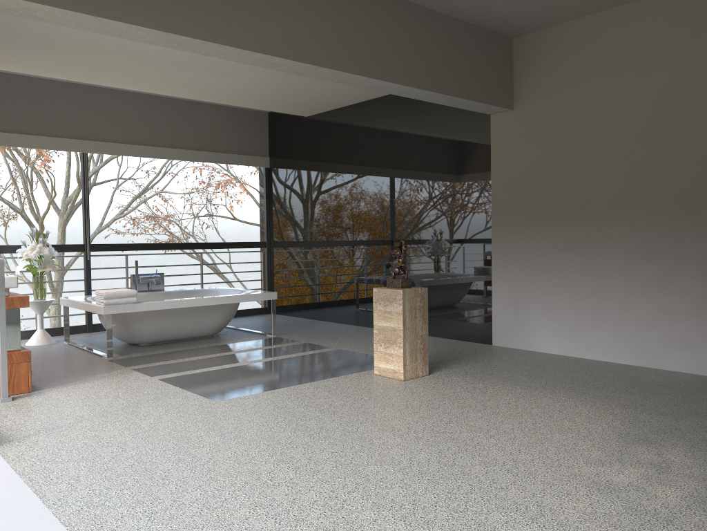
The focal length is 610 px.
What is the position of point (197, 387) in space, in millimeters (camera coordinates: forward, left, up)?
(4560, 1160, -953)

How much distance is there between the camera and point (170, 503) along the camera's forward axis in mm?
2530

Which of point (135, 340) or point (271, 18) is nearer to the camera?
point (271, 18)

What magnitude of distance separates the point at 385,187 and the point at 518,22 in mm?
2461

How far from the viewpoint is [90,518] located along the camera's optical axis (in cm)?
240

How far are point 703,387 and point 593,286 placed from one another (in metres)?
1.28

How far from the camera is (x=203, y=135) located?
841 centimetres

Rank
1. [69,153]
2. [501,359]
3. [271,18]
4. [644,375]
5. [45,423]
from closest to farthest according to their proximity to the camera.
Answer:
[45,423]
[271,18]
[644,375]
[501,359]
[69,153]

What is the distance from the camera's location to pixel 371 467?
2.91 meters

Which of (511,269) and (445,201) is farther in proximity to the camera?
(445,201)

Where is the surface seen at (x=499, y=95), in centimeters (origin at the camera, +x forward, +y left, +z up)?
(577, -138, 155)

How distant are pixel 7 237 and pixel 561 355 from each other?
7.12 meters

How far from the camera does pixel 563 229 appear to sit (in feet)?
18.3

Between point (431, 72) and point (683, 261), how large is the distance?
2518 millimetres

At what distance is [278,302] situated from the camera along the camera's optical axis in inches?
356

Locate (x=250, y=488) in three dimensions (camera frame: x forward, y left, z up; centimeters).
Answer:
(268, 45, -100)

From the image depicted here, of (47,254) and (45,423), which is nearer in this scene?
(45,423)

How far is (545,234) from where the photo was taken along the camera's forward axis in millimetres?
5701

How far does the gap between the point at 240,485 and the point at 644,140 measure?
4.16 metres

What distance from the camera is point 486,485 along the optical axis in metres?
2.67

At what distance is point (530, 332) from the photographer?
5.85 m

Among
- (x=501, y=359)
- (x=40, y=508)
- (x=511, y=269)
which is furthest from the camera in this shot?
(x=511, y=269)

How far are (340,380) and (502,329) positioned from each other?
6.93 feet
